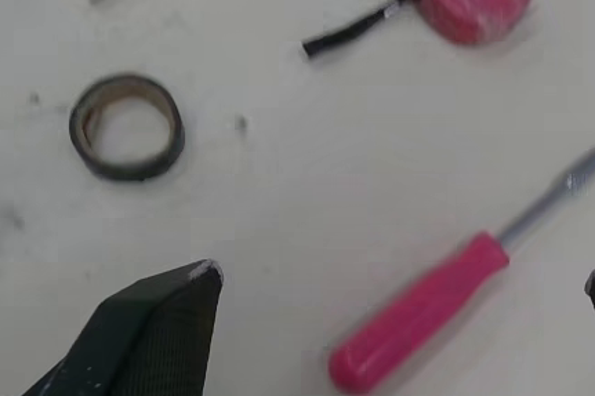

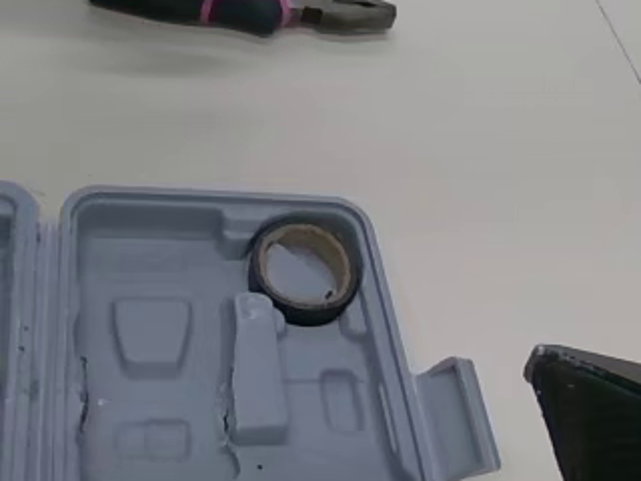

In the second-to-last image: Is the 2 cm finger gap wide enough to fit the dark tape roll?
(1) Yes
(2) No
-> 2
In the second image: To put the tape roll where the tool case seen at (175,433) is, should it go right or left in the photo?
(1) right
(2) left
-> 2
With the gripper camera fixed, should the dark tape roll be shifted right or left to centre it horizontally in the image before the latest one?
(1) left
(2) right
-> 2
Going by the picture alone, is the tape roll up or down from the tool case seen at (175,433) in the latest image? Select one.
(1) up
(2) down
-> 1
